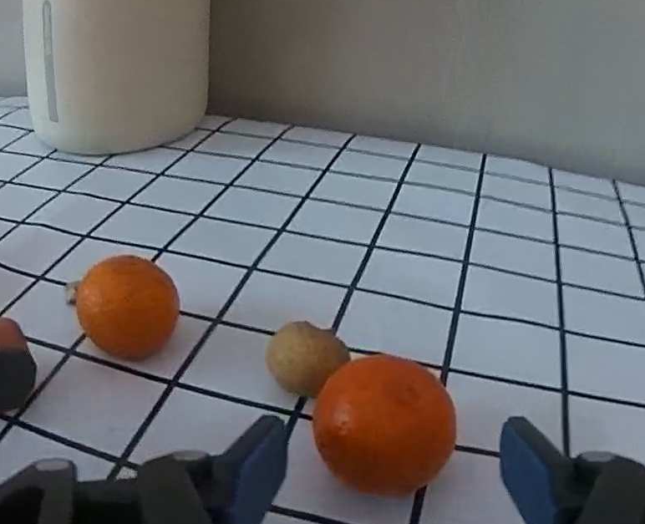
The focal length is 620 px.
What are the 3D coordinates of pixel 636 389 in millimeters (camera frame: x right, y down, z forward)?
(125, 51, 224)

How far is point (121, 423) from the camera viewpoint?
0.203 m

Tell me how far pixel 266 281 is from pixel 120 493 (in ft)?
0.649

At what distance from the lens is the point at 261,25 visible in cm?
44.2

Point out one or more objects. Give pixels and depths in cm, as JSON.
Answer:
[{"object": "tan fruit", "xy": [306, 356], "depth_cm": 20.9}]

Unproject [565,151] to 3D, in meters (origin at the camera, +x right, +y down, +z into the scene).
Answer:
(0.174, -0.082, 0.424)

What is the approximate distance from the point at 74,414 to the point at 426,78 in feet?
1.087

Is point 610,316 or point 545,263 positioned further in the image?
point 545,263

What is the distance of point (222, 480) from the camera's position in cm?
9.4

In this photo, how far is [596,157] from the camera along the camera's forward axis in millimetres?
418

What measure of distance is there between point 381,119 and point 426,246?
0.171 metres

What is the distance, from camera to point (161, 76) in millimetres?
385

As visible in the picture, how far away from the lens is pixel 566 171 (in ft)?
1.407

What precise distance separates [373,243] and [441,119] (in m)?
0.170

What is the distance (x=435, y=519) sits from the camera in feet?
0.571

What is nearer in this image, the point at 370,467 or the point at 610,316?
the point at 370,467

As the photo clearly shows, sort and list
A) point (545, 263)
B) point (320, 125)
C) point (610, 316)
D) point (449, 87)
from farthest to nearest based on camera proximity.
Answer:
1. point (320, 125)
2. point (449, 87)
3. point (545, 263)
4. point (610, 316)

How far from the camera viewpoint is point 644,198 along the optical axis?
1.257 feet
